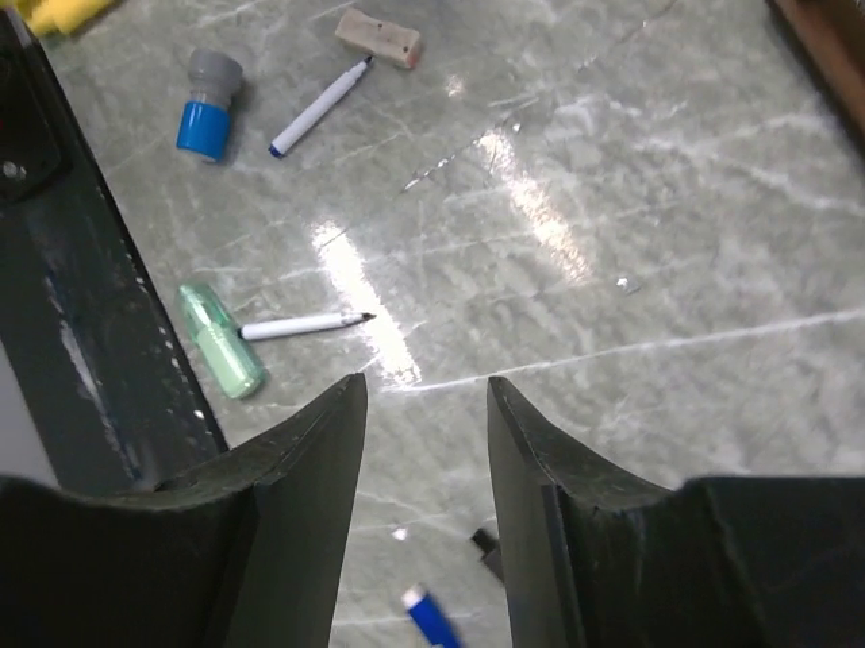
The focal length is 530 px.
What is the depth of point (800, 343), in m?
0.27
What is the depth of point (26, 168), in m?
0.39
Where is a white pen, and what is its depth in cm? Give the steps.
Position in the image: (343, 84)
Edges: (272, 154), (371, 57)
Apparent span = sqrt((371 - 272)^2 + (154 - 57)^2) = 139 px
Physical span ≈ 8.9 cm
Distance from the camera = focal length * physical span / apparent span = 530 * 8.9 / 139 = 33.9 cm
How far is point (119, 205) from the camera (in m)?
0.38
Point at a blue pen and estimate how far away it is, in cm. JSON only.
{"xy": [419, 601], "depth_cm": 28.5}
